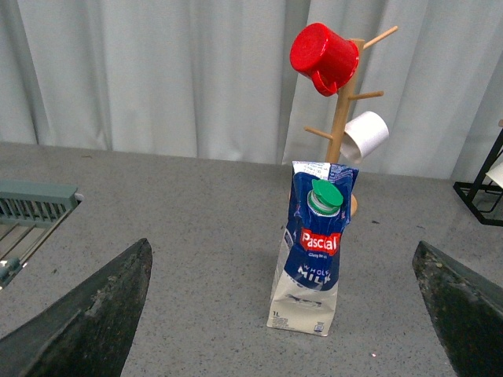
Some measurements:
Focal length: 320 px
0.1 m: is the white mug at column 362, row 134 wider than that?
nope
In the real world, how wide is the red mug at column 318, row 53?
0.090 m
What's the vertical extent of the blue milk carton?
0.200 m
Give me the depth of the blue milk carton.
0.308 m
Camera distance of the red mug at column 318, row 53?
0.396 m
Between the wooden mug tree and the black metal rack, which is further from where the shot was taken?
the black metal rack
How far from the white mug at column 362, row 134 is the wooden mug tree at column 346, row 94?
0.078 m
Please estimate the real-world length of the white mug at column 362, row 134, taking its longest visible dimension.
0.086 m
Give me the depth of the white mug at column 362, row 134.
0.516 m
